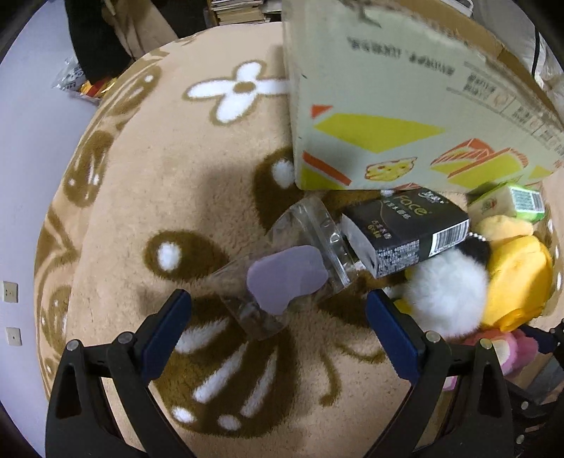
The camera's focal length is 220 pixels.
Q1. Does the gap between the lens and the cardboard box seen at (387, 105) exceed 4 centimeters? Return a boolean.
A1. True

Q2. Is distance camera to point (333, 149) smaller than 5 centimeters? Return a boolean.
A2. False

Q3. Identify whichever of the beige patterned blanket seen at (176, 175) and the black tissue pack seen at (405, 232) lies farther from the camera.
A3. The beige patterned blanket

Q4. Which is farther out, point (286, 271) or point (341, 207)?
A4. Point (341, 207)

Q5. Give me the depth of point (279, 98).
A5. 15.5 centimeters

Q6. How far apart are the beige patterned blanket seen at (176, 175) and the black tissue pack seen at (405, 232) in real space, point to point?
A6. 14.8 centimeters

